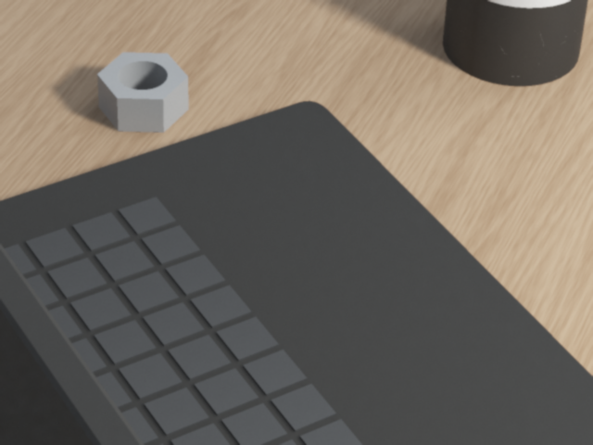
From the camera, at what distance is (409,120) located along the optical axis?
76.9cm

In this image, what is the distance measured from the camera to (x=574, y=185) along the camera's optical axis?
29.12 inches

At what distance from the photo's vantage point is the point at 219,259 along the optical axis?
2.234ft

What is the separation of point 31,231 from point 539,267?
0.625ft

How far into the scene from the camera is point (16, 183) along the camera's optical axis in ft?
2.395

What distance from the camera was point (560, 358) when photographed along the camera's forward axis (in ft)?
2.122

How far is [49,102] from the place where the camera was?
30.36 inches

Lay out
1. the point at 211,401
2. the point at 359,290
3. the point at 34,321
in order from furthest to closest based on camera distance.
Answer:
the point at 359,290 > the point at 211,401 > the point at 34,321

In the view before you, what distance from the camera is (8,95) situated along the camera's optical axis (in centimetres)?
77.4

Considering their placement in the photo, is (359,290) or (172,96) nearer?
(359,290)

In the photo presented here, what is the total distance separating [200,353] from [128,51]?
20.3cm

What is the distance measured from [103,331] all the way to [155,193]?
78 mm

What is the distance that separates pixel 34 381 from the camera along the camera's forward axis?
373 mm

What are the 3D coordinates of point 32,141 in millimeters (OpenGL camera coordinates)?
(-106, 33, -751)

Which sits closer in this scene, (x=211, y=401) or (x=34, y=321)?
(x=34, y=321)

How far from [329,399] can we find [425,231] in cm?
9.6

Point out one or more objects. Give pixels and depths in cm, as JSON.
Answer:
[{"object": "nut", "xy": [143, 92], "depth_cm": 75.0}]

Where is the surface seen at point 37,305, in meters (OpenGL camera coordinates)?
(-0.052, -0.017, -0.374)
